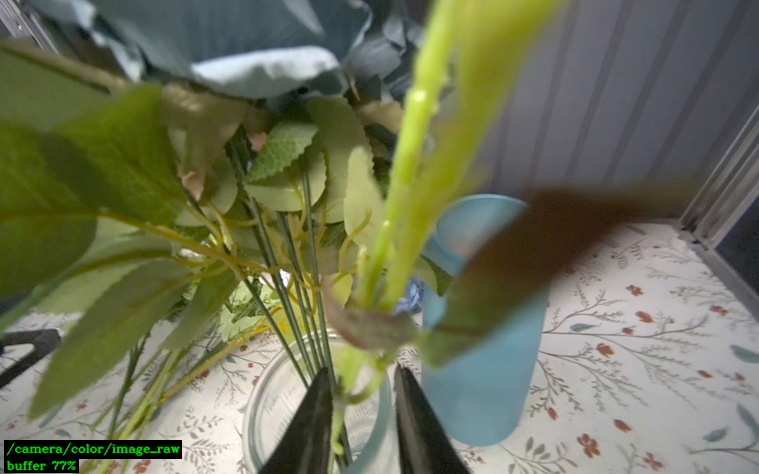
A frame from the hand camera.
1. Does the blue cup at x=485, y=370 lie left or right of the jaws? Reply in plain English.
The side of the gripper that the blue cup at x=485, y=370 is on is the right.
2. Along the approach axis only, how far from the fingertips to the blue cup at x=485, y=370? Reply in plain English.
The remaining forward travel before the fingers are even with the blue cup at x=485, y=370 is 5.7 centimetres.
